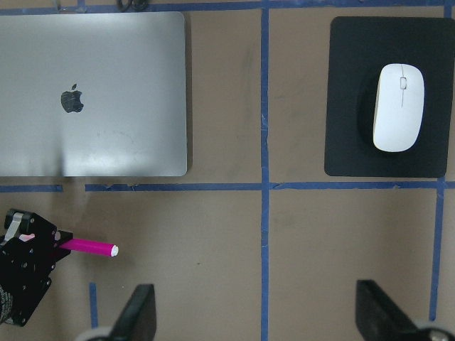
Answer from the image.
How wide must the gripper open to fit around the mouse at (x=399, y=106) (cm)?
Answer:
6.0
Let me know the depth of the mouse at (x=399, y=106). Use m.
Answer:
0.410
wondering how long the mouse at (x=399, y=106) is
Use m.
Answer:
0.110
